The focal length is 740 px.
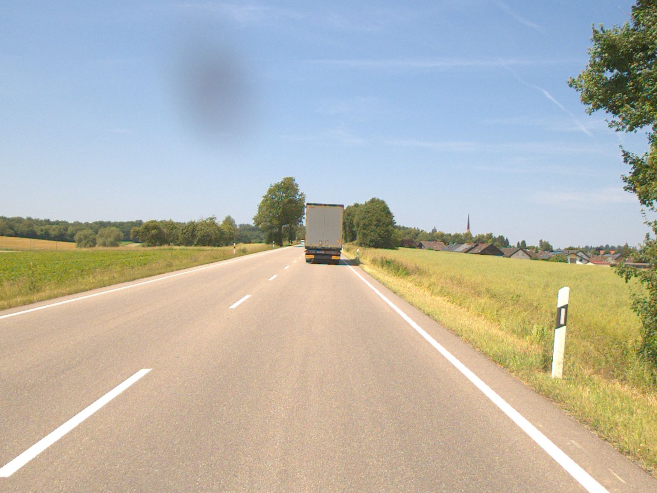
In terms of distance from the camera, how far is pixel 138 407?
677cm

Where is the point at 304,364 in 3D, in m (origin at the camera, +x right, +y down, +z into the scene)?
(-0.30, 1.41, 9.27)

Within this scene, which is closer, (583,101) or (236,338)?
(236,338)

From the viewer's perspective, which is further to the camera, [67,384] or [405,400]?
[67,384]

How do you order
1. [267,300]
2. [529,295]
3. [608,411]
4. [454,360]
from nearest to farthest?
[608,411] < [454,360] < [267,300] < [529,295]

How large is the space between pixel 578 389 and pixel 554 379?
491 mm

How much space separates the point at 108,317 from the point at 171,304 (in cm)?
331

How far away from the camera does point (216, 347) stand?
419 inches

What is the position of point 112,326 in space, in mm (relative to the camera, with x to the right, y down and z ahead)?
(-3753, 1319, 12923)

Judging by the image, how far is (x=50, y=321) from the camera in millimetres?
13520

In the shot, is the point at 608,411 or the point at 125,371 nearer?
the point at 608,411

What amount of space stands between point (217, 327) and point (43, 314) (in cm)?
398

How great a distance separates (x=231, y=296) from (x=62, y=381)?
12125mm

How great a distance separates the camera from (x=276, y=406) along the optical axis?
6.92 metres

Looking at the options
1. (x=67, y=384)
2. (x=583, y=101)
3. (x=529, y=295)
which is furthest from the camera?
(x=529, y=295)

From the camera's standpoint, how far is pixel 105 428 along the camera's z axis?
6.08 metres

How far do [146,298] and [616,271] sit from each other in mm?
11405

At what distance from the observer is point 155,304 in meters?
17.5

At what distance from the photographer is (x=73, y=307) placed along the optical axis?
15997 millimetres

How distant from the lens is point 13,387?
759cm

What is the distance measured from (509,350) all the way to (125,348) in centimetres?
531

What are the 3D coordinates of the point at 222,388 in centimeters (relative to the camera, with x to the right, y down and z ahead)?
(-110, 141, 772)

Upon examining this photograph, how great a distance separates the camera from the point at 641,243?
13205 mm
